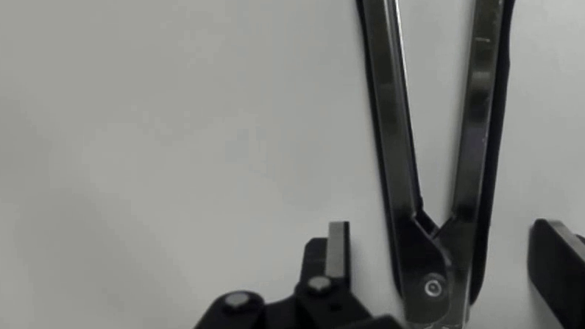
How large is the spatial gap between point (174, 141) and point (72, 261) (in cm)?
7.2

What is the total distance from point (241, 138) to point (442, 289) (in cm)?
9.1

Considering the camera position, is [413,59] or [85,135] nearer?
[413,59]

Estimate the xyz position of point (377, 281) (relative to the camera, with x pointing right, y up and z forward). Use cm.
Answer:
(3.0, -4.2, 17.6)

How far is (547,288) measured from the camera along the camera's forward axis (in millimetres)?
145

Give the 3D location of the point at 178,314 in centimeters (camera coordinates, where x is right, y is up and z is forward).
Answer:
(-4.5, -6.0, 20.5)

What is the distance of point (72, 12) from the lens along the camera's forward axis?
0.21 metres

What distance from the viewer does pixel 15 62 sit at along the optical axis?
22.7 cm

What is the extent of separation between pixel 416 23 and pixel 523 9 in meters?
0.03

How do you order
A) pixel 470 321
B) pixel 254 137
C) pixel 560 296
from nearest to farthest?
pixel 560 296 → pixel 470 321 → pixel 254 137

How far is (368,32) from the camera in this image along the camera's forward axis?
159 millimetres

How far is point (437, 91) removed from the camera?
0.537ft

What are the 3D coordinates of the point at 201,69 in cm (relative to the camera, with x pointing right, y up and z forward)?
(-3.3, 3.5, 19.6)

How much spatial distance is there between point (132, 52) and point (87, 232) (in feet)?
0.25

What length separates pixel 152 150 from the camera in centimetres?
20.5

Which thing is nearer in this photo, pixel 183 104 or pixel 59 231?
pixel 183 104

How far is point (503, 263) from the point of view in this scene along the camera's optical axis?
0.525ft

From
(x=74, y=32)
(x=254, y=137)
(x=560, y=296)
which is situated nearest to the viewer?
(x=560, y=296)

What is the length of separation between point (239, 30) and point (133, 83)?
0.161 feet

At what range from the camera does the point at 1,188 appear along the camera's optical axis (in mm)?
233

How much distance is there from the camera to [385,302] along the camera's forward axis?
175 mm

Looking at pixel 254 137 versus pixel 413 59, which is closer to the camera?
pixel 413 59

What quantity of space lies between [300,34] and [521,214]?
0.10 m
